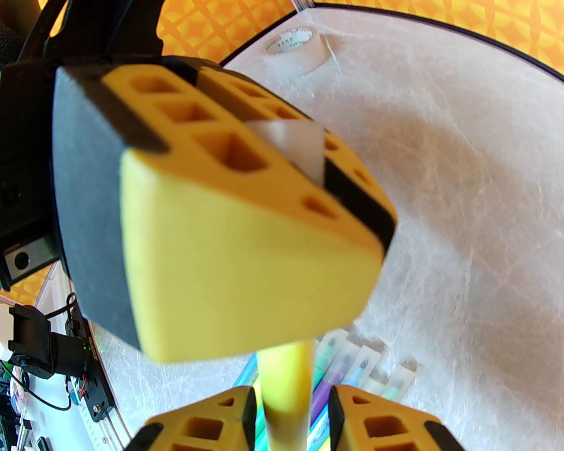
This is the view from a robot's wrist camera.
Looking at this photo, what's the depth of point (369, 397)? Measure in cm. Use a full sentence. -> In camera coordinates, point (369, 397) has a depth of 7.7 centimetres.
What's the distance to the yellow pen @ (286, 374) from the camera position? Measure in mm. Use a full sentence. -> The yellow pen @ (286, 374) lies at roughly 74 millimetres from the camera.
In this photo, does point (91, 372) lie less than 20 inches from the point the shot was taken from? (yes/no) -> Yes.
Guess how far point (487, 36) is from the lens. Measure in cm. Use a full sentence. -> Point (487, 36) is at a depth of 27.3 centimetres.
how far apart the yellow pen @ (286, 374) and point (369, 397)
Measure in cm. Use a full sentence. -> Point (369, 397) lies at a distance from the yellow pen @ (286, 374) of about 2.7 centimetres.
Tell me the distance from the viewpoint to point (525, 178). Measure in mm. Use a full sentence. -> Point (525, 178) appears at a camera distance of 194 millimetres.
